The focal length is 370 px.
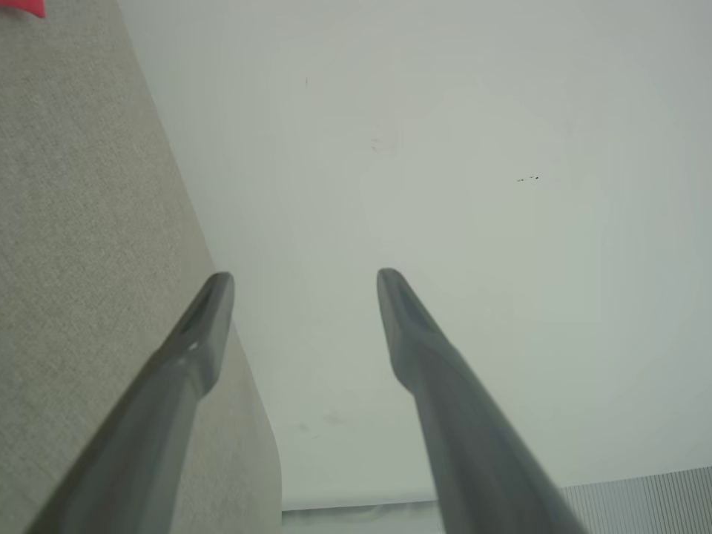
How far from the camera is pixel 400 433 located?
3.319 ft

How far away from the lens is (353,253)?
2.196 feet

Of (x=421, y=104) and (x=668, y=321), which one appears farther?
(x=668, y=321)

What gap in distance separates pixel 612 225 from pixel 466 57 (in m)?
0.395

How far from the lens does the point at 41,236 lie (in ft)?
0.571

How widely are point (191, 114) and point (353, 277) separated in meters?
0.389

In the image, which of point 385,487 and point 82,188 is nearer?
point 82,188

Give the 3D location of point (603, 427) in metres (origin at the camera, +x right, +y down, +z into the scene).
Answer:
(0.653, 0.426, 1.015)

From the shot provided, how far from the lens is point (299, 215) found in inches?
24.26

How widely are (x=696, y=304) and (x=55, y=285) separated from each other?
105.9 centimetres

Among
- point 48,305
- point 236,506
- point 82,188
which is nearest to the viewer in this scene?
point 48,305

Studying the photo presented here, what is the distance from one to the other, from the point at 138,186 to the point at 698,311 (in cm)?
104.9

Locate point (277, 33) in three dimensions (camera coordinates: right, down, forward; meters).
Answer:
(-0.104, -0.312, 0.467)

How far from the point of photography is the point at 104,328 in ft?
0.714

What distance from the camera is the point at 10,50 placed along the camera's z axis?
16.2cm

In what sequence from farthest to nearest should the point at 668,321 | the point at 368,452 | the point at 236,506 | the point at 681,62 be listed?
the point at 368,452 > the point at 668,321 > the point at 681,62 > the point at 236,506

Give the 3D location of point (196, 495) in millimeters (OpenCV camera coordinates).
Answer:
(-144, 208, 319)

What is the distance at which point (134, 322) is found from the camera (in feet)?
0.821

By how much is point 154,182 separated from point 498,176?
50.3 centimetres

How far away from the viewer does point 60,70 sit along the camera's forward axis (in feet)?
0.650

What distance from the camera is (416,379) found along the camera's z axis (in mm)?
80

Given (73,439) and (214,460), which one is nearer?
(73,439)

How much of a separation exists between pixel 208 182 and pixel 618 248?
2.386ft
